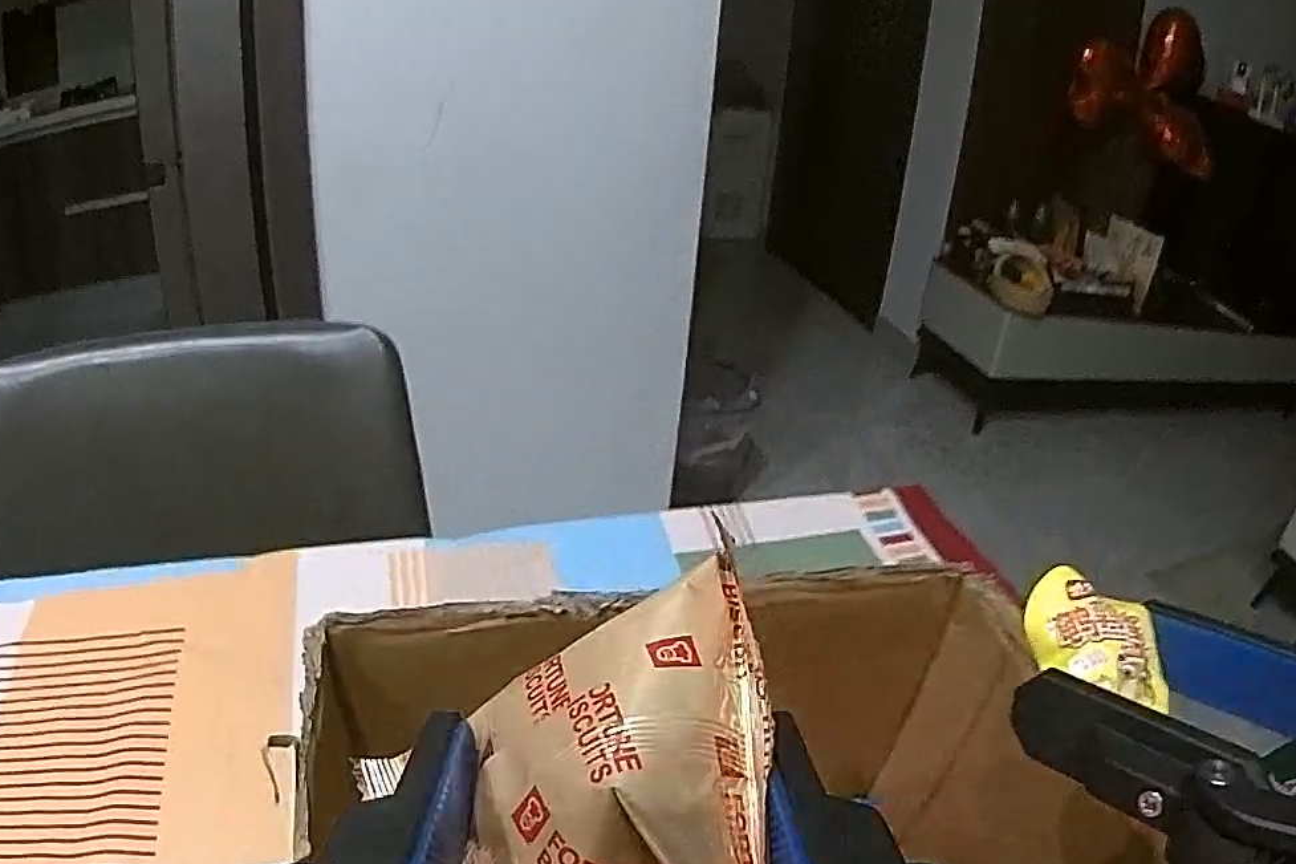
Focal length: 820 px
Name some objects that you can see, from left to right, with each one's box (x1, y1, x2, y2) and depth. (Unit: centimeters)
red balloon: [1068, 38, 1139, 126]; 179.2 cm
red balloon: [1138, 8, 1206, 96]; 178.6 cm
red balloon: [1139, 93, 1212, 179]; 172.8 cm

